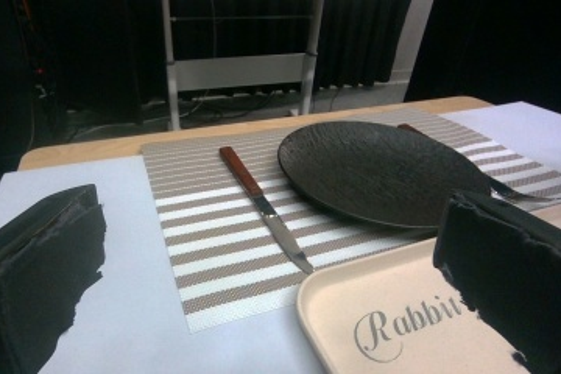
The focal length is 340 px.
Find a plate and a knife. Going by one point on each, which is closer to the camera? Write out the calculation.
Plate: at (374, 167), depth ≈ 36.9 cm
Knife: at (265, 206), depth ≈ 31.4 cm
Comparison: 31.4 < 36.9
Answer: knife
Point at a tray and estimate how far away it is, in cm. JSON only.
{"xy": [342, 310], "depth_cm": 22.5}
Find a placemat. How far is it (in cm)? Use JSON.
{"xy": [218, 240], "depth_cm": 28.1}
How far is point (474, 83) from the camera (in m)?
1.37
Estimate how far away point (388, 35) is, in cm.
238.2
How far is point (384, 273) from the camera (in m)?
0.25
